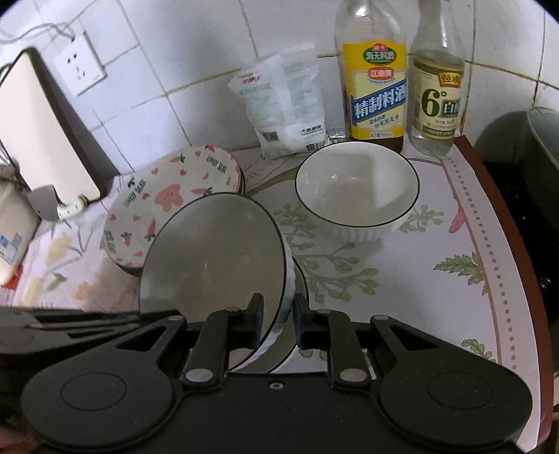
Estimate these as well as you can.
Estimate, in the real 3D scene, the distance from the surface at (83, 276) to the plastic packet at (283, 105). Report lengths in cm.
Around 38 cm.

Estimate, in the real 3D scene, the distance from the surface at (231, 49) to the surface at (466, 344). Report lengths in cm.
Around 41 cm.

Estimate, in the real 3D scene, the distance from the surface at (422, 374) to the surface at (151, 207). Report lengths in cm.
Around 36 cm.

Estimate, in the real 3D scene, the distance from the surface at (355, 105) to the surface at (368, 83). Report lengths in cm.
Around 3 cm.

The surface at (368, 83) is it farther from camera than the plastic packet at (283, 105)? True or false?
false

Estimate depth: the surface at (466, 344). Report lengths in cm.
Maybe 17 cm.

